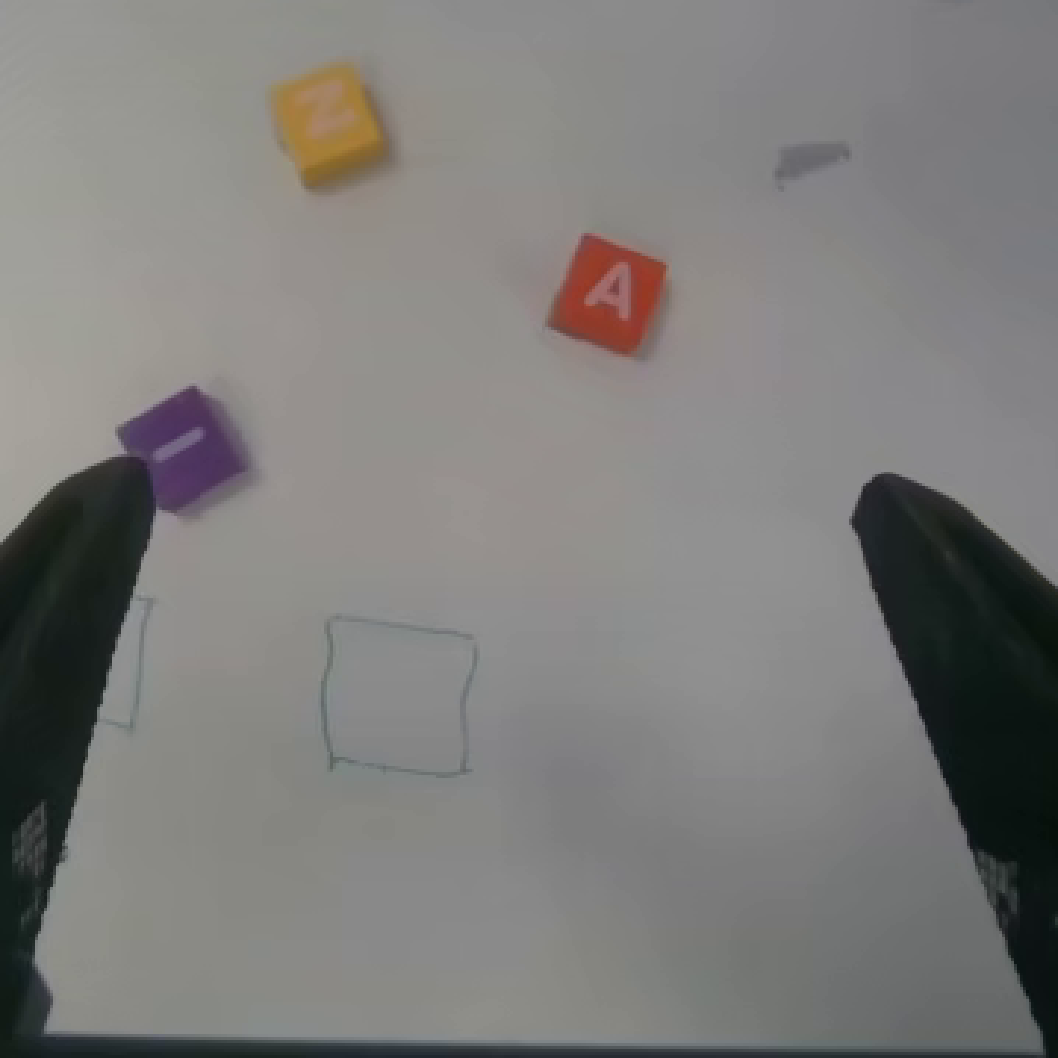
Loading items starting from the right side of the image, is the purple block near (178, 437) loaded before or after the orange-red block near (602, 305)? after
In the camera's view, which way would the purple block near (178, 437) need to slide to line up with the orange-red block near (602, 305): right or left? right
